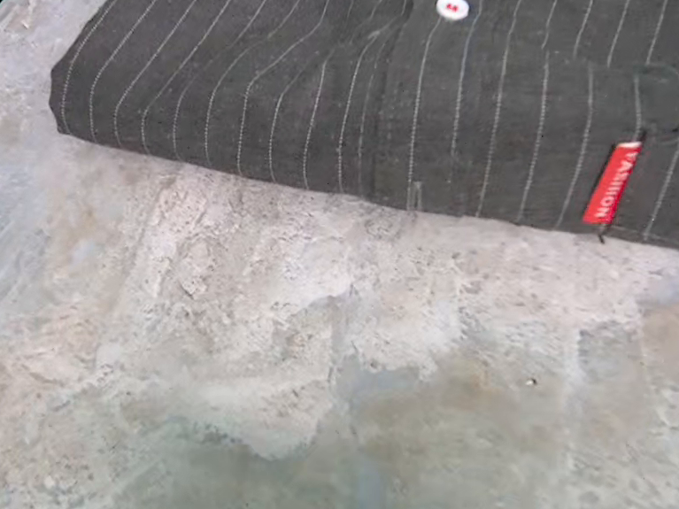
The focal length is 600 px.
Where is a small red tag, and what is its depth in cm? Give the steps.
Pixel: (605, 200)
Edge pixels: (595, 224), (627, 141)
Apparent size = √((627 − 595)² + (224 − 141)²) = 89 px
Real size ≈ 2.5 cm
Depth = focal length × real size / apparent size = 600 × 2.5 / 89 = 16.9 cm
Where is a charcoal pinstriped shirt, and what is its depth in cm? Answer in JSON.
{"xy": [445, 19], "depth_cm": 21.8}
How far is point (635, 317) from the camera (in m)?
0.183
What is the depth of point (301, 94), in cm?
19.9
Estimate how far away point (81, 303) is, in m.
0.195
